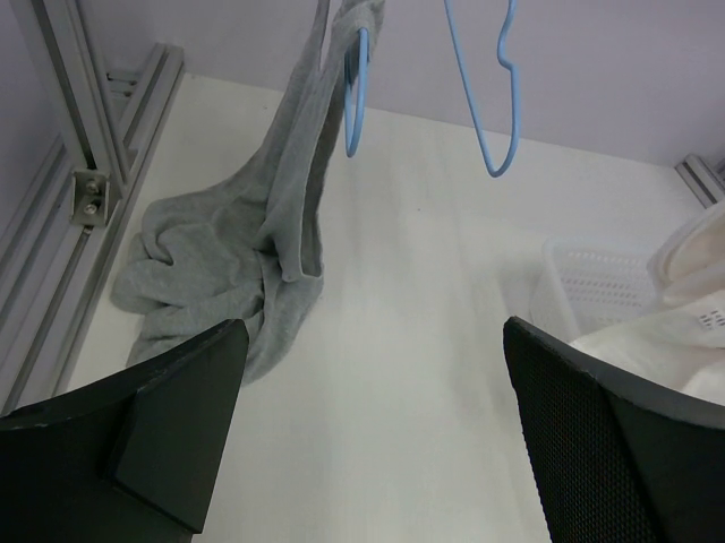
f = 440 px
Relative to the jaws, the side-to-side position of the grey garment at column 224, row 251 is 0.16 m to the left.
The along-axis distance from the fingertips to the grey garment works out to 0.24 m.
